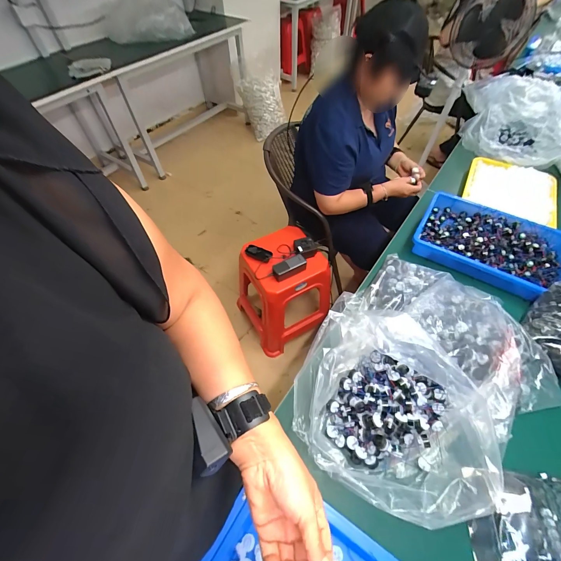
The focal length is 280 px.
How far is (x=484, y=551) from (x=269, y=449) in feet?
1.50

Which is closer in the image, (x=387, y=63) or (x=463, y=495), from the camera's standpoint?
(x=463, y=495)

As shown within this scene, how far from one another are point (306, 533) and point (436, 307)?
52.2 cm

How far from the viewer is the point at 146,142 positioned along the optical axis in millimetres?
2017

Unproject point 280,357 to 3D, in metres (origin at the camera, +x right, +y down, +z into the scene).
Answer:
(0.001, 0.381, 1.393)

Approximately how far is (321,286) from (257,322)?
15.67 inches

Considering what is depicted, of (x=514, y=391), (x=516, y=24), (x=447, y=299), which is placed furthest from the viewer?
(x=516, y=24)

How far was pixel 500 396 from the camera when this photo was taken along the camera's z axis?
503 mm

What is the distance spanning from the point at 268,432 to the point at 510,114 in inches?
61.05

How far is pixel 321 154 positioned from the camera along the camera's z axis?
1027mm

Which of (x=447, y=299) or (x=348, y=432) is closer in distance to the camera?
(x=348, y=432)

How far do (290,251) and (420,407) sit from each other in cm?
76.4

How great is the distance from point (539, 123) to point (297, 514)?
1.60 meters

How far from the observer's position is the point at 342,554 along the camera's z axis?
443 millimetres

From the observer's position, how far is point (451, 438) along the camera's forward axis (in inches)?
21.17

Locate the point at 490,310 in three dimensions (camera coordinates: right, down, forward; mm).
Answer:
(452, 64, 604)

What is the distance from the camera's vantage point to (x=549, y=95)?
1.16m

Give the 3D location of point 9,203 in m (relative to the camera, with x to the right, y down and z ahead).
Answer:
(-0.151, -0.043, 0.156)

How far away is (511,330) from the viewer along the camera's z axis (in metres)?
0.55

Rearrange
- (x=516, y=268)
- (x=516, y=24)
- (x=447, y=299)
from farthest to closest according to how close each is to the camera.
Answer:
(x=516, y=24) > (x=516, y=268) > (x=447, y=299)

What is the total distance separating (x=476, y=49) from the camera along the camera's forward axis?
1.52 m

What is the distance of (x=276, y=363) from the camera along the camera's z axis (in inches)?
54.58

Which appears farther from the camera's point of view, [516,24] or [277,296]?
[516,24]
